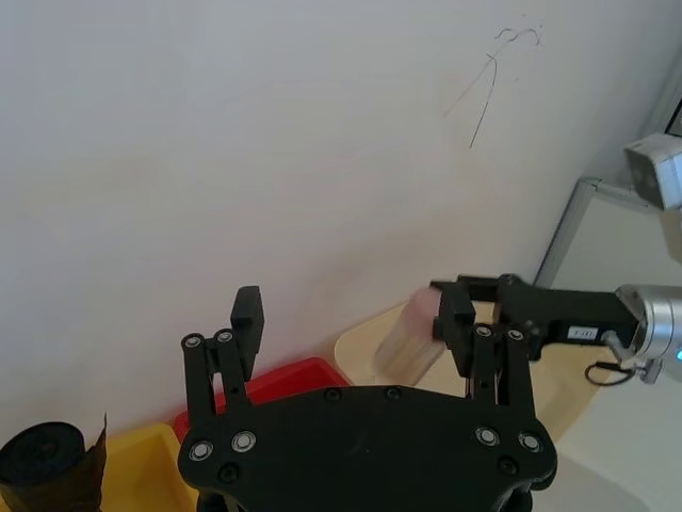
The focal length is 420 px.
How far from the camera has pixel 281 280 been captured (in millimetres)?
443

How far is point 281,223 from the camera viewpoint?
0.41m

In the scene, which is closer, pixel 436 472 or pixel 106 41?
pixel 436 472

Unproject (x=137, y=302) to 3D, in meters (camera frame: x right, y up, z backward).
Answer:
(-0.170, -0.035, -0.350)

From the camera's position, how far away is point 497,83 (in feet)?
1.72

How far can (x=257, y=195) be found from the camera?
0.38 m

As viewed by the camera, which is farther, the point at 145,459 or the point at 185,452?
the point at 145,459

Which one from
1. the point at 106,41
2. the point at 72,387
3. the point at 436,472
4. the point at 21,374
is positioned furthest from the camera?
the point at 72,387

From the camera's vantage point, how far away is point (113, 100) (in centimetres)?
27.5

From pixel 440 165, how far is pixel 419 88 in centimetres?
11.2

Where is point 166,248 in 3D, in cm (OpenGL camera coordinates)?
(-14.4, 1.1, -34.5)

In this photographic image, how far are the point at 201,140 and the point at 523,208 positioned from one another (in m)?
0.58

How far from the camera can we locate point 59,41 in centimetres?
24.4

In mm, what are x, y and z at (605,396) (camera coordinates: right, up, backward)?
(386, -197, -607)

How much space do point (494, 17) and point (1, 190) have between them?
0.49m

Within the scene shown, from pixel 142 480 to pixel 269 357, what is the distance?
0.554 feet

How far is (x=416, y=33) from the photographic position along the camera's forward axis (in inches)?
16.07

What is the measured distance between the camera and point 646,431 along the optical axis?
0.56 meters

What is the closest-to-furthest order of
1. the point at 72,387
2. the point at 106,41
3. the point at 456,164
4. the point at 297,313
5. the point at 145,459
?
the point at 106,41 < the point at 72,387 < the point at 145,459 < the point at 297,313 < the point at 456,164

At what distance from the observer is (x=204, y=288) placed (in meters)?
0.39

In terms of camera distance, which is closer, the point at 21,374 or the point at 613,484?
the point at 21,374

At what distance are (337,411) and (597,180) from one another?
88.7 centimetres

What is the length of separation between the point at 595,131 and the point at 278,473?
884mm
